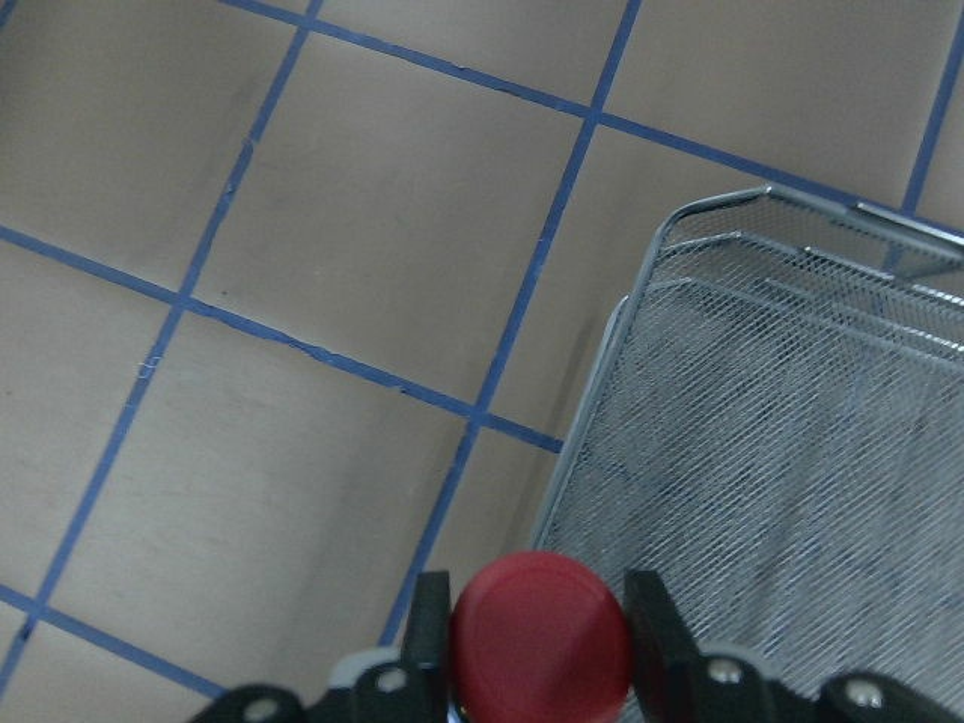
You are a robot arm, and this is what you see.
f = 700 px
The estimated depth of the button at x=538, y=645 from the camera is 13.8 cm.
